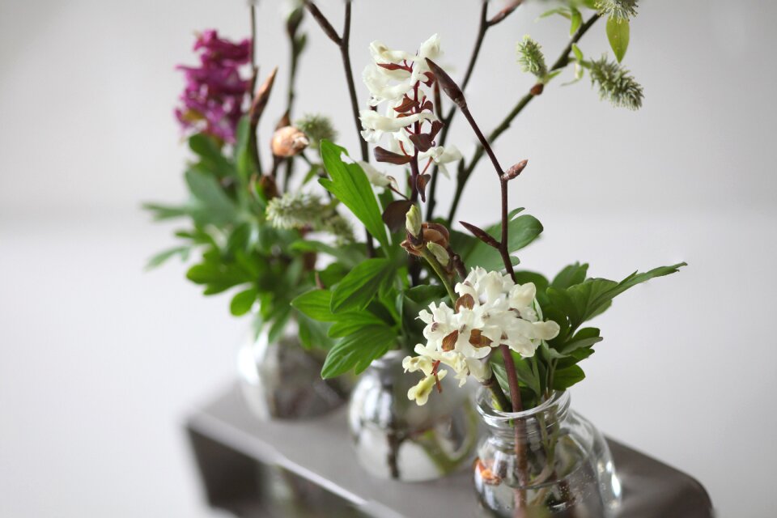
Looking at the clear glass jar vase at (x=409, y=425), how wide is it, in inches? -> 2.4 in.
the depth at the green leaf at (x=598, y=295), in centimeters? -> 49.0 cm.
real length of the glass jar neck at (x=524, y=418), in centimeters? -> 3.7 cm.
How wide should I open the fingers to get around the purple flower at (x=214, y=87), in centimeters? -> 3.2 cm.
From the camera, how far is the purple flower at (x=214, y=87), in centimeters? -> 62.3 cm.
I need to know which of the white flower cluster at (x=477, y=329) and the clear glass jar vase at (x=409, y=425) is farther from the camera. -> The clear glass jar vase.
